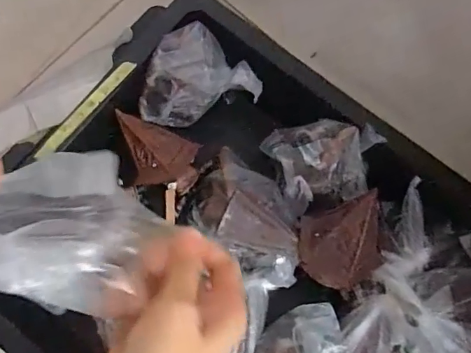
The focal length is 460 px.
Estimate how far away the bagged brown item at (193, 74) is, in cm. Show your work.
Endpoints: (142, 88), (263, 88)
Real span ≈ 9.6 cm
Span in the image = 263 − 142 = 121 px
Depth = focal length × real span ÷ span in the image = 460 × 9.6 ÷ 121 = 36.5 cm
